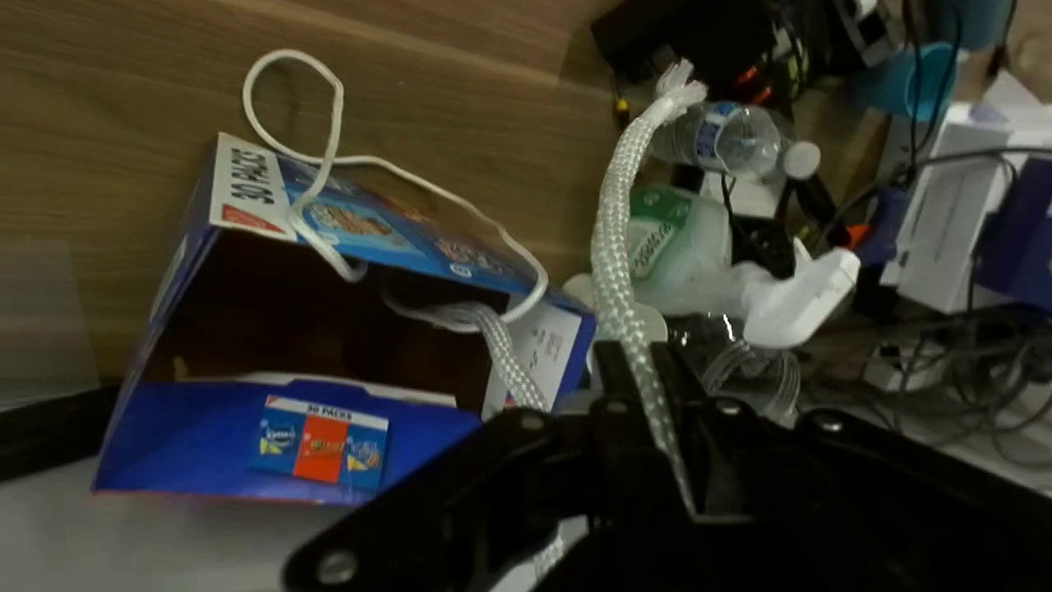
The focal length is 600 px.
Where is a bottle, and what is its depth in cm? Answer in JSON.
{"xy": [732, 138], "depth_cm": 52.9}
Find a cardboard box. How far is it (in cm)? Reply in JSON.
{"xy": [257, 311], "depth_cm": 53.9}
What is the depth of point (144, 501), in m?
0.431
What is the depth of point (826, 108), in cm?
69.4
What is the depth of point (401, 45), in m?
0.498
